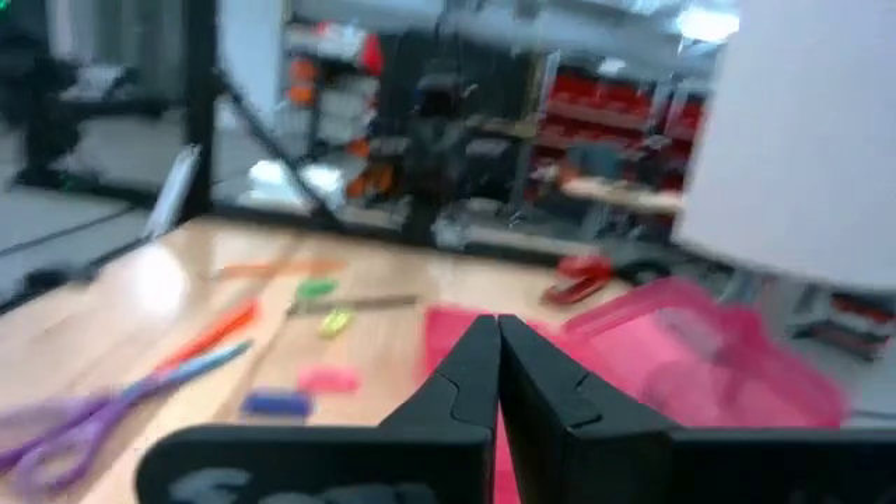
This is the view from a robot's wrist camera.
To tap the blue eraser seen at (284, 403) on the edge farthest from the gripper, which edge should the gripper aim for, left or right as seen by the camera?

left

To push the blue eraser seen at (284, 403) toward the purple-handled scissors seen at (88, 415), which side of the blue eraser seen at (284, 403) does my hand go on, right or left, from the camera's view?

right

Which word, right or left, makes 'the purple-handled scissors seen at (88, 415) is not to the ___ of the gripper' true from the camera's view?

right

